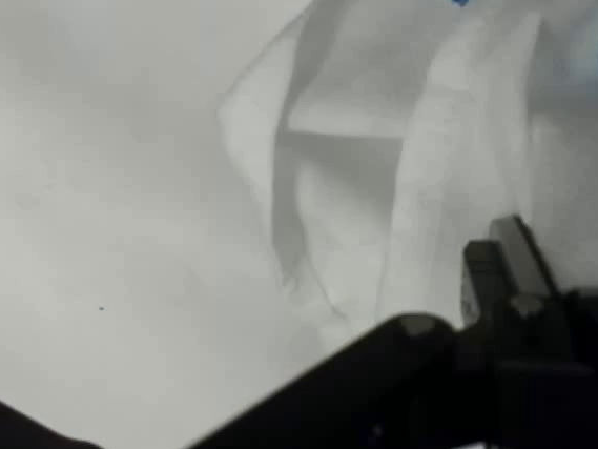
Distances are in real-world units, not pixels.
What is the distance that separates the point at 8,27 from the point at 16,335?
0.185 meters

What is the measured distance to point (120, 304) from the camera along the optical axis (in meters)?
0.465

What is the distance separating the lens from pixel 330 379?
11.1cm

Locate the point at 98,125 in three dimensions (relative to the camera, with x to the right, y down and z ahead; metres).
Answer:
(-0.107, -0.054, 0.431)

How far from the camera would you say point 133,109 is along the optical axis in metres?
0.422

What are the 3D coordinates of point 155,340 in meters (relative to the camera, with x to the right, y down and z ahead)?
(-0.082, 0.067, 0.466)

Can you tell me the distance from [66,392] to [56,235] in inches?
4.04

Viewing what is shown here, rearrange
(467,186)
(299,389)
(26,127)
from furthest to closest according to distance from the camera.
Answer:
1. (26,127)
2. (467,186)
3. (299,389)

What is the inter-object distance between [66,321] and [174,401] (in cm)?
7.9

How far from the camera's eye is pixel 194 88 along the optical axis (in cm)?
40.8

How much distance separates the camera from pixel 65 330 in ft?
1.578

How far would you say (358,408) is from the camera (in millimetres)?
103

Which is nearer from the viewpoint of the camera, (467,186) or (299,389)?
(299,389)

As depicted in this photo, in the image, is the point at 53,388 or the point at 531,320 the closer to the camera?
the point at 531,320

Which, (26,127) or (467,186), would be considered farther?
(26,127)

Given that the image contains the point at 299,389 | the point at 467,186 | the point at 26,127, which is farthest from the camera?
the point at 26,127

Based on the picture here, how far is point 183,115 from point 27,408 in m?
0.222

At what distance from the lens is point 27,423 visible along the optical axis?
255mm

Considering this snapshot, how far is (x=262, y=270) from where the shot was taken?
43.1 centimetres

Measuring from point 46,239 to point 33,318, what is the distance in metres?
0.053

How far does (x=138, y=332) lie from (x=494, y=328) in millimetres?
368

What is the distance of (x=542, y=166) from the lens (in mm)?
162

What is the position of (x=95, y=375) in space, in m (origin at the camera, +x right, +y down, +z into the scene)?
(-0.120, 0.090, 0.486)
